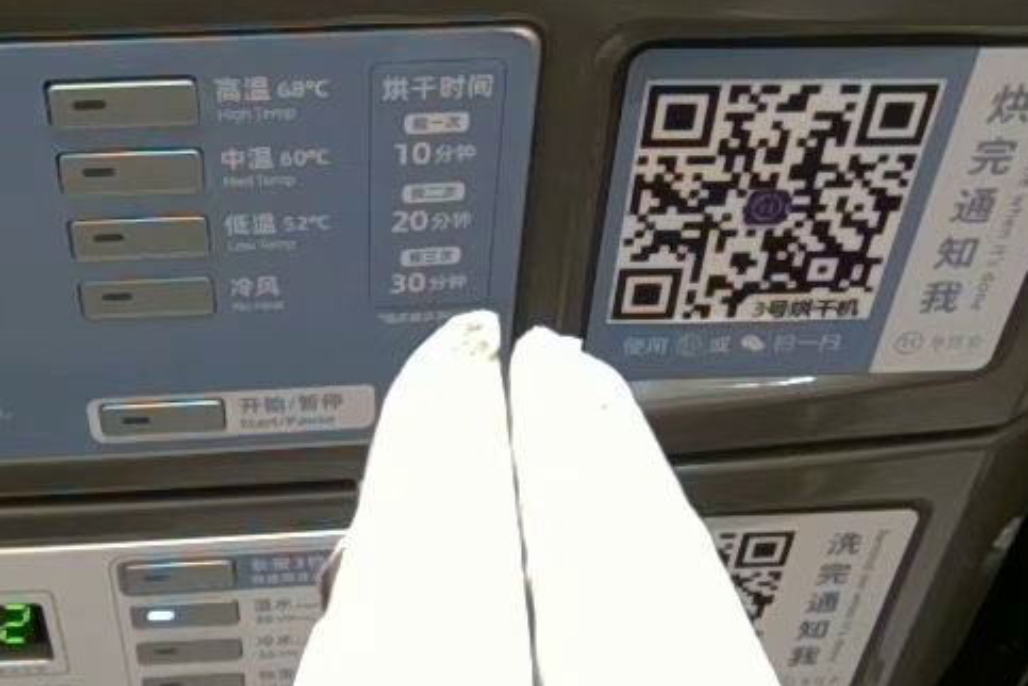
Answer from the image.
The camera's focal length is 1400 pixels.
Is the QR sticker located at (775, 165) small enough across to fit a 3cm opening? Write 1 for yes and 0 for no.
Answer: 0
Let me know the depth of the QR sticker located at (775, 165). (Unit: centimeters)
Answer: Roughly 28.9cm.
